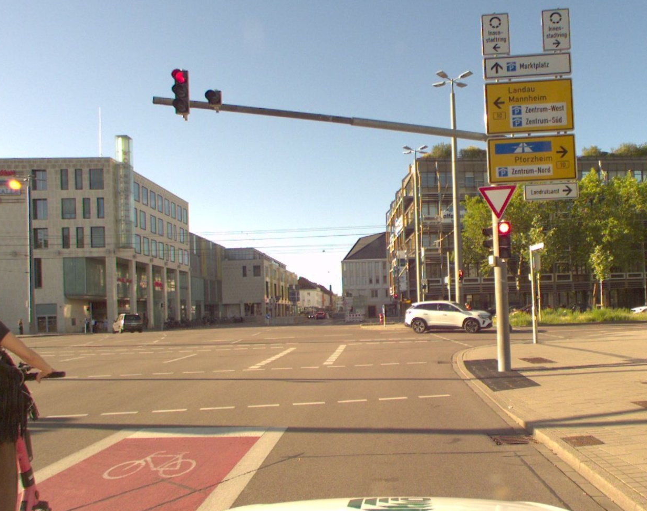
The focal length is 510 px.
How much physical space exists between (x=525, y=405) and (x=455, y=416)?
1195mm

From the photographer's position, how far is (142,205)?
74916 millimetres

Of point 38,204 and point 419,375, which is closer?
point 419,375

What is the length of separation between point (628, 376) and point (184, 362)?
11.8m

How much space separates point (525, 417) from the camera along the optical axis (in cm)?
617

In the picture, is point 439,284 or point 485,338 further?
point 439,284

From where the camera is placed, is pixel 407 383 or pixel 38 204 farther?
pixel 38 204

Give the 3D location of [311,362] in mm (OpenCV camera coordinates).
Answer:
(-274, 2958, 14117)

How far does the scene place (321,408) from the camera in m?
7.56

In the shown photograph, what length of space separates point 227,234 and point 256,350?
17.2 metres

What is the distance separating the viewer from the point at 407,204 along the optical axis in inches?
2856

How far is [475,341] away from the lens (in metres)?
19.6

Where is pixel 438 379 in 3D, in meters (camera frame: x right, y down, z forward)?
(2.35, 2.48, 9.86)

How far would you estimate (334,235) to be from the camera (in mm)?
37582

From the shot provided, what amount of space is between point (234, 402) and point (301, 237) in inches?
1161

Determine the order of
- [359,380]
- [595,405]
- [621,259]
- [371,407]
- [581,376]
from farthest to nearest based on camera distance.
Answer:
[621,259] → [359,380] → [581,376] → [371,407] → [595,405]

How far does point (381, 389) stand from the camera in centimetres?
904

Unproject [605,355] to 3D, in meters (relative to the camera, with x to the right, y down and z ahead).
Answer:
(7.29, 2.54, 12.23)

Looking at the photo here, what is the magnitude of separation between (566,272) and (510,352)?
2212 inches

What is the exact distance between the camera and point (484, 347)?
54.6ft

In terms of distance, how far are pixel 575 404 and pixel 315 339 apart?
59.5 feet

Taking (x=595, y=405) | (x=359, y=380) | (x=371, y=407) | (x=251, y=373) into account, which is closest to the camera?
(x=595, y=405)

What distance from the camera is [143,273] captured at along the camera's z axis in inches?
3196
